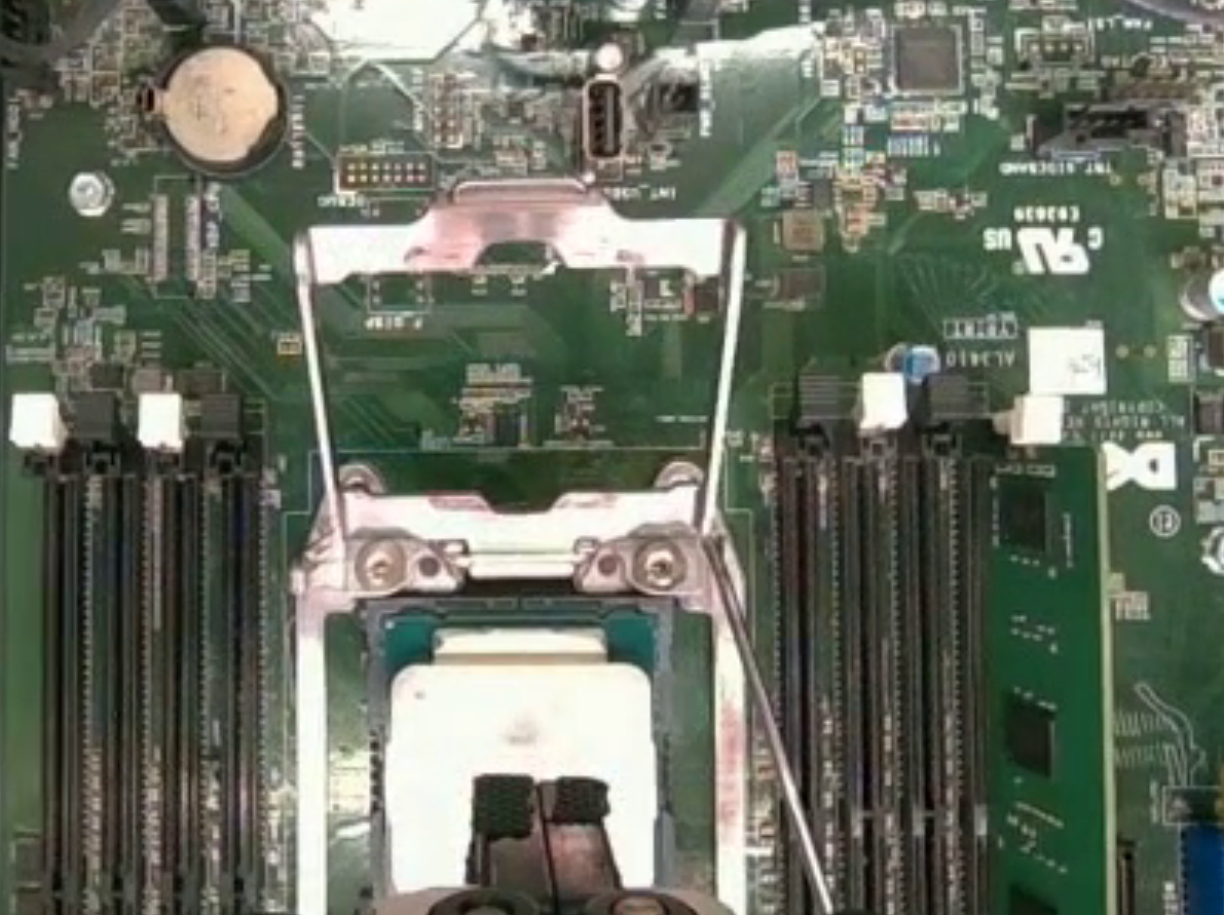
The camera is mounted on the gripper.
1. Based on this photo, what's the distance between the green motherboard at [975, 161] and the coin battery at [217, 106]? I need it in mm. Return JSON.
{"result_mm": 131}
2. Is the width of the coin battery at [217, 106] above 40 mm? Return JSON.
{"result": false}
